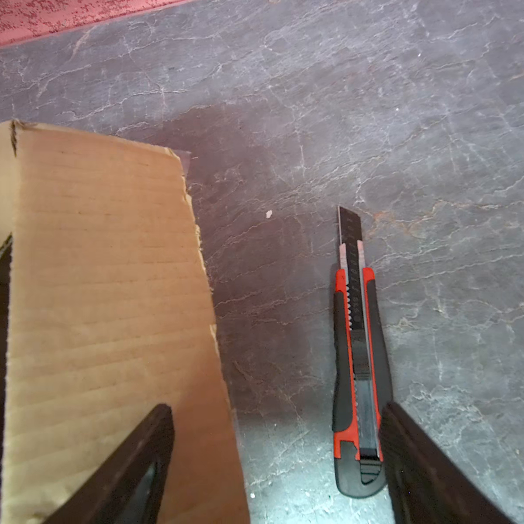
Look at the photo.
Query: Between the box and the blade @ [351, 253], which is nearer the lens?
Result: The nearer one is the box.
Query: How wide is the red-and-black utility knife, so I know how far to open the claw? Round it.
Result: I'd say 0.03 meters.
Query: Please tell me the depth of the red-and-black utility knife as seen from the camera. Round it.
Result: Somewhere near 0.20 meters.
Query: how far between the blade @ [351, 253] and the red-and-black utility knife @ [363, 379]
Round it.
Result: Around 0.09 meters.
